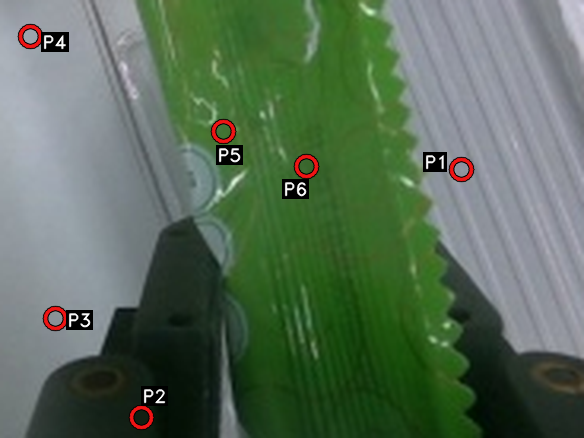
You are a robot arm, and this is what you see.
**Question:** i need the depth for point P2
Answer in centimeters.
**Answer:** 6.4cm

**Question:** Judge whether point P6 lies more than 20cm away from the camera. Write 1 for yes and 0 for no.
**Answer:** 0

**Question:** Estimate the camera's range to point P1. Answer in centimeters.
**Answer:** 23.3cm

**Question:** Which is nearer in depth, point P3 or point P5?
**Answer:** point P5

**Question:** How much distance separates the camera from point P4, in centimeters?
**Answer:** 21.6cm

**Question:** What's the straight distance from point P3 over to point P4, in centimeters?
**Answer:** 9.1cm

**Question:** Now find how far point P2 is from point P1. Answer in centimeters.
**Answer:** 18.6cm

